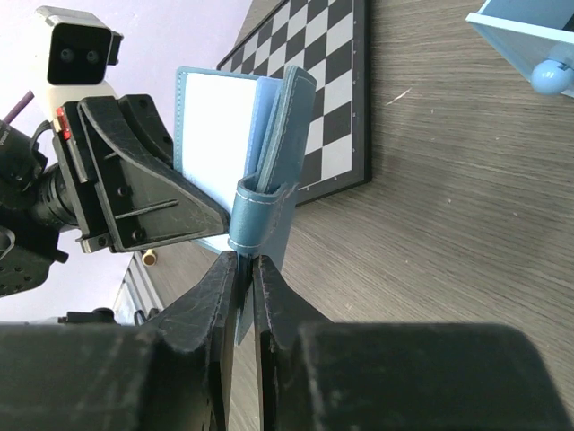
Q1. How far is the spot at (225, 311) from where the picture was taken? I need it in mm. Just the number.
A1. 92

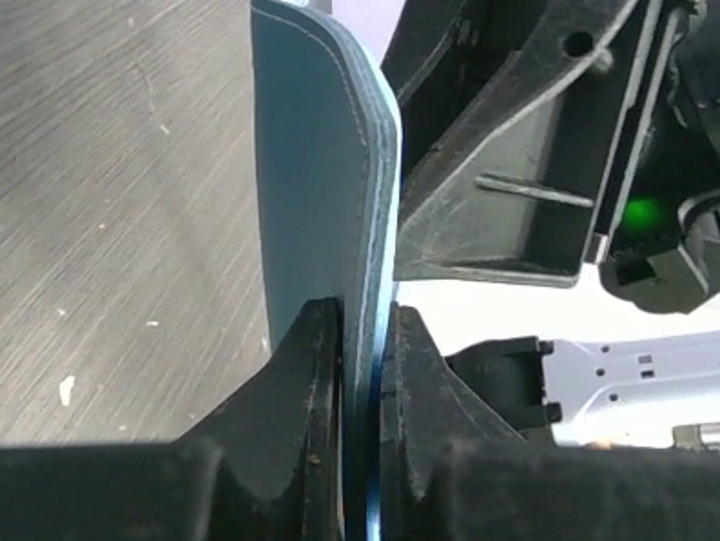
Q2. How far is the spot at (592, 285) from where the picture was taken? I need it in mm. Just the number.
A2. 849

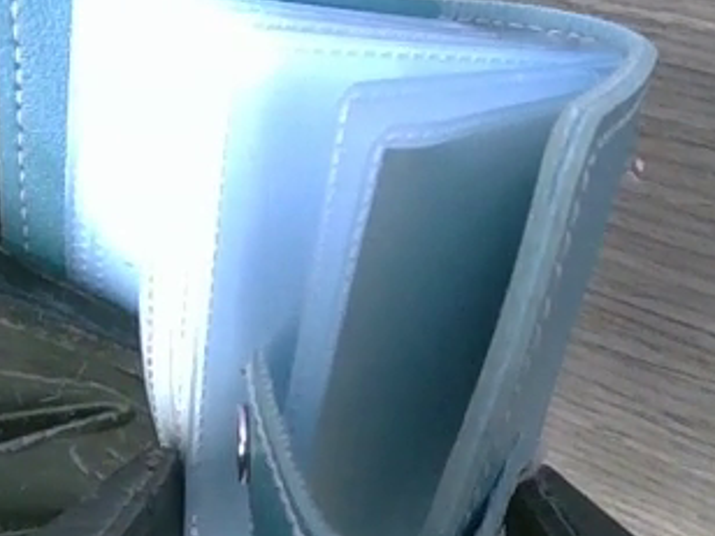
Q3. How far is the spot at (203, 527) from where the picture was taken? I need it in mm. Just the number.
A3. 138

